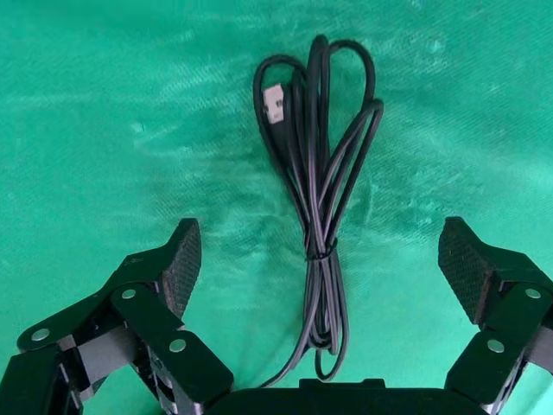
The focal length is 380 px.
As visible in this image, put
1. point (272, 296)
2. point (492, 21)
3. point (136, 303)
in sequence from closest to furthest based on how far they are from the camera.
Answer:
point (136, 303) → point (492, 21) → point (272, 296)

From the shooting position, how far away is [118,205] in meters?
0.148

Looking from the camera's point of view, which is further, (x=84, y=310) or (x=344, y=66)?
(x=344, y=66)

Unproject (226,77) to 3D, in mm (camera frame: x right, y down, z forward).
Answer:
(-17, -45, 132)

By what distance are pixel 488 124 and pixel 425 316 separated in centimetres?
9.5

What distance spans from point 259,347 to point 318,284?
0.160 ft

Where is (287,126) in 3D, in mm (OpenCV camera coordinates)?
(4, -29, 135)

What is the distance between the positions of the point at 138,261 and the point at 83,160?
0.164 ft

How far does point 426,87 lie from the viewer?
0.450 ft

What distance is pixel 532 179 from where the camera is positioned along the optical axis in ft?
0.507

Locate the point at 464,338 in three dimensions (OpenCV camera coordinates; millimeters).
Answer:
(97, 68, 188)

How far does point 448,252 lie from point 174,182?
0.107 metres

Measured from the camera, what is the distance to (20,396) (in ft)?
0.239

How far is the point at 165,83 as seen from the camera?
132 mm

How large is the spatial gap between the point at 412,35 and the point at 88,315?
13.3cm

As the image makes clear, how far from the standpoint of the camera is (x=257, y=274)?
0.540 ft

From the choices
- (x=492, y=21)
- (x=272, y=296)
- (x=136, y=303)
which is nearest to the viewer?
(x=136, y=303)

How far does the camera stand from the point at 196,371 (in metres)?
0.075

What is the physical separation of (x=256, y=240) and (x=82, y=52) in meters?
0.090

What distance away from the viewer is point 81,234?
15.2 cm

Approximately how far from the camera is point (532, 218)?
0.533ft

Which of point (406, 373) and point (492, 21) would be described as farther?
point (406, 373)

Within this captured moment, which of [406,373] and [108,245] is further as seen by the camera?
[406,373]
